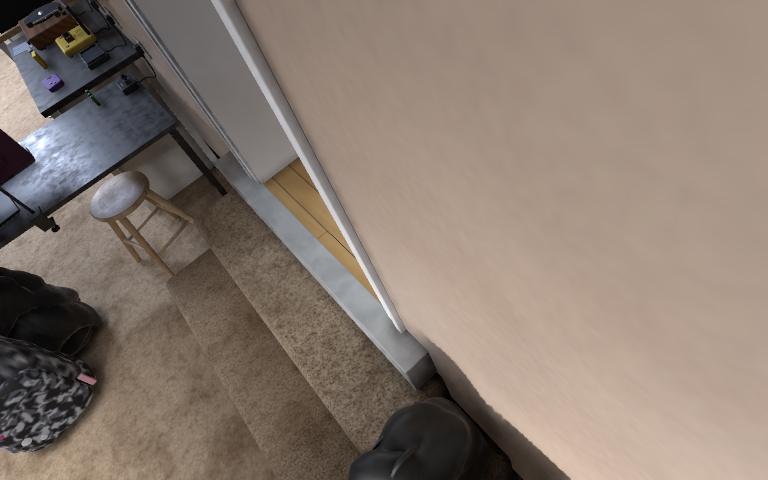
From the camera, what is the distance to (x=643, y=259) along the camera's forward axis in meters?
0.273

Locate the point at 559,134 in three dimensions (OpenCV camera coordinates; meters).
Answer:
(0.097, -0.058, 0.258)

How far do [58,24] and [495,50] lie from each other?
2.999m

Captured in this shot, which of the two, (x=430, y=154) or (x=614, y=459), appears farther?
(x=614, y=459)

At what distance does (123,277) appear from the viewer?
2.481 meters

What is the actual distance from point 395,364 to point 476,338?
0.640 metres

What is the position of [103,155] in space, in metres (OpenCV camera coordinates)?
(-1.087, -0.327, 1.812)

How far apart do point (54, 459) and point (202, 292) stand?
0.922 m

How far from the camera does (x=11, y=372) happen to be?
1769 millimetres

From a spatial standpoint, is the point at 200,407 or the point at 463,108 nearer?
the point at 463,108

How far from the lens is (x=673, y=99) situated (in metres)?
0.189

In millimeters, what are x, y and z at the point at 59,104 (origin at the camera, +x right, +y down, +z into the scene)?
(-1461, -610, 2104)

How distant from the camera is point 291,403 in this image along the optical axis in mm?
1645

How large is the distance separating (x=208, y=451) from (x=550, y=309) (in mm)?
1795

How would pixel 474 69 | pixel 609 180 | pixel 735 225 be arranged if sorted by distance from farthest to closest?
pixel 474 69
pixel 609 180
pixel 735 225

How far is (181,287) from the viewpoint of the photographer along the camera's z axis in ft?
6.829

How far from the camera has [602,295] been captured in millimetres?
338

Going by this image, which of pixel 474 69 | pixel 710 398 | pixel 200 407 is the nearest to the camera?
pixel 474 69

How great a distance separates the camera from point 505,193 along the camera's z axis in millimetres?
351

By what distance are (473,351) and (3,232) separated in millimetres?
1780

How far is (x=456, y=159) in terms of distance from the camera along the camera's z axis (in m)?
0.377

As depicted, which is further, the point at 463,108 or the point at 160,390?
the point at 160,390

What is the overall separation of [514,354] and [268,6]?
0.509 m
